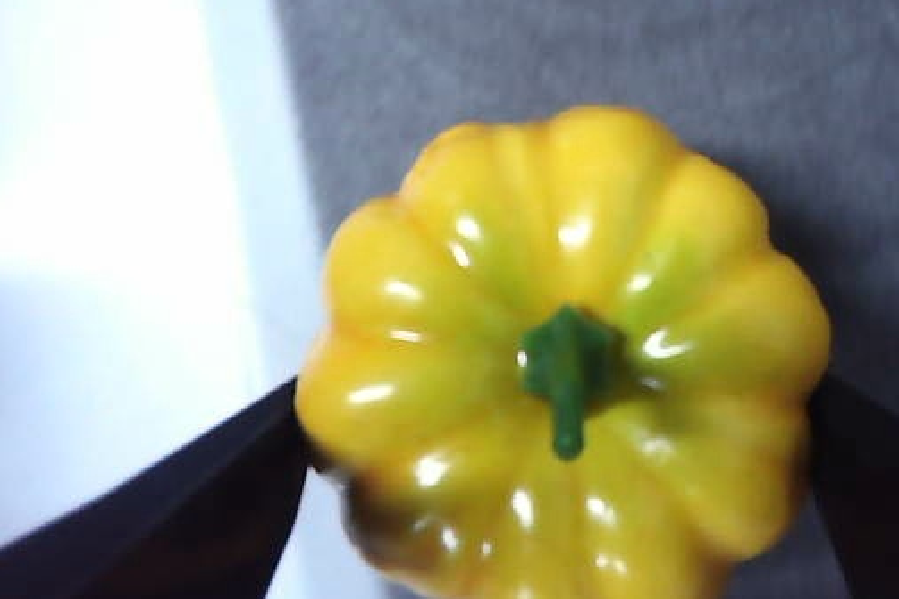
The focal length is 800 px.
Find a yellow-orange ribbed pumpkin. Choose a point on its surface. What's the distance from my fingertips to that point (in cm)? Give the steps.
Where the fingertips would meet: at (562, 400), depth ≈ 12.3 cm
Yellow-orange ribbed pumpkin: at (560, 372), depth ≈ 9.9 cm
Forward = object depth − fingertip depth = 9.9 − 12.3 = -2.4 cm
Right of the fingertips ≈ 0.0 cm
Down from the fingertips ≈ -0.9 cm
Straight-line distance = √(forward² + right² + down²) = √((-2.4)² + 0.0² + (-0.9)²) = 2.6 cm
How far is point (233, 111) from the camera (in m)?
0.177
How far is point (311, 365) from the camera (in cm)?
11.1
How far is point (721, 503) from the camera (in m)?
0.105
